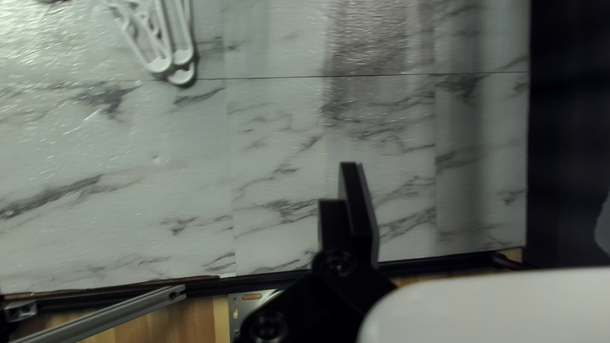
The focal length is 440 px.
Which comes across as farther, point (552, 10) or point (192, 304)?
point (552, 10)

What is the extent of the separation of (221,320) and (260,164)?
0.228 meters

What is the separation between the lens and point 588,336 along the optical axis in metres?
0.065

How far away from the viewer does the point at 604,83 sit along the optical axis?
0.728 meters

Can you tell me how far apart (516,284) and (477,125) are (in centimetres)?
63.5

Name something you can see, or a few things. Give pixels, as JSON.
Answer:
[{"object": "flat hangers", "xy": [176, 23]}]

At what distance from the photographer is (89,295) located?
0.587 metres

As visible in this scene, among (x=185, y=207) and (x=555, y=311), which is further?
(x=185, y=207)

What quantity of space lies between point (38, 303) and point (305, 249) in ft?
1.188

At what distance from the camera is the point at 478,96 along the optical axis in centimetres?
66.2

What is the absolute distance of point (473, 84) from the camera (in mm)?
660

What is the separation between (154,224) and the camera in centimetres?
60.1

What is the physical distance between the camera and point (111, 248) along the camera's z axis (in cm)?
59.4

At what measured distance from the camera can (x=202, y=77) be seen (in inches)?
23.63

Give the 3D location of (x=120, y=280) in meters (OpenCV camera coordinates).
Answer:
(-0.252, 0.149, 0.598)

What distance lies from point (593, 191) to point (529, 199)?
164mm

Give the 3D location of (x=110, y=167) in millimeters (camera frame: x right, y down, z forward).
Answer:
(-260, -5, 589)
